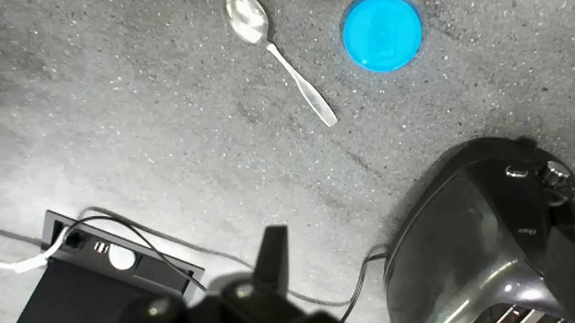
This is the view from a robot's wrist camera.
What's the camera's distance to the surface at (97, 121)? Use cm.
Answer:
57.2 centimeters
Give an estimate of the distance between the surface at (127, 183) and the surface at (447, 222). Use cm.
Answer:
39.3 centimeters
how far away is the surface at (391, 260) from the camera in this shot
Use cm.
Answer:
59.9 centimeters
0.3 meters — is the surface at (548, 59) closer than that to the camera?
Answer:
No
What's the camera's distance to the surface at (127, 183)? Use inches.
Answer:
24.4 inches
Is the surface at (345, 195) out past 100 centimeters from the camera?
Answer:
No
